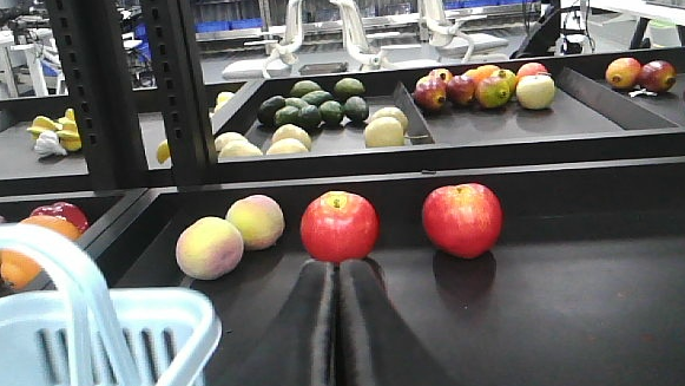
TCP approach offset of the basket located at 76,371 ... 11 cm
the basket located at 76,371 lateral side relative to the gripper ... Left
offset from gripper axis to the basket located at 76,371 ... 11 cm to the left, 11 cm down
